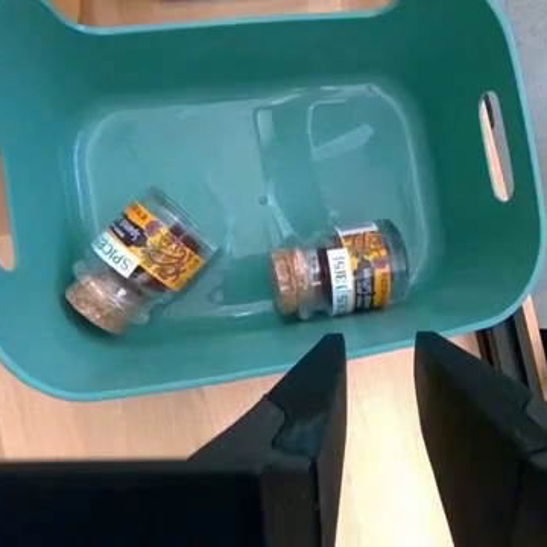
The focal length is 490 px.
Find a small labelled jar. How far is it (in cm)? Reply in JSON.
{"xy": [341, 275], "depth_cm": 21.5}
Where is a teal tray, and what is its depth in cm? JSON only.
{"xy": [297, 122], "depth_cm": 26.2}
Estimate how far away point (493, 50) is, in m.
0.200
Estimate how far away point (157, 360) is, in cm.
19.8
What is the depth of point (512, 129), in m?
0.198
